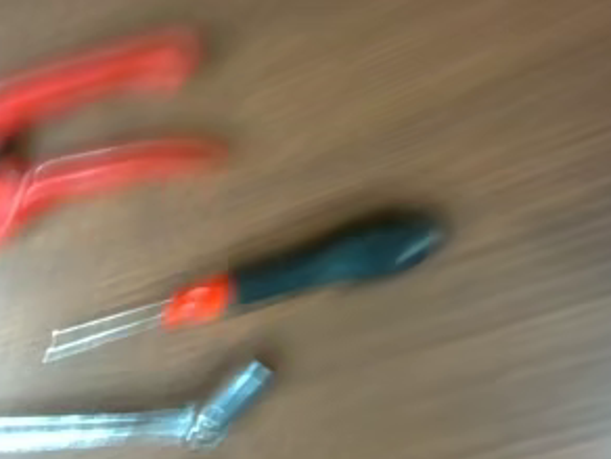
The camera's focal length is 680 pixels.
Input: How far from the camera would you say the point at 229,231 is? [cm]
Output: Roughly 25.7 centimeters.
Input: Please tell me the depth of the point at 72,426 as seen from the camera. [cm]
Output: Somewhere near 25.9 centimeters.
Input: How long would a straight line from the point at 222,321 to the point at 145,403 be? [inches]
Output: Looks like 1.8 inches.
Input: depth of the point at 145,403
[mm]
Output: Roughly 259 millimeters from the viewpoint.
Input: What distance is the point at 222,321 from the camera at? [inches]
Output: About 10.2 inches from the camera.
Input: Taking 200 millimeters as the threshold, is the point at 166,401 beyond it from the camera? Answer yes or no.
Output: yes
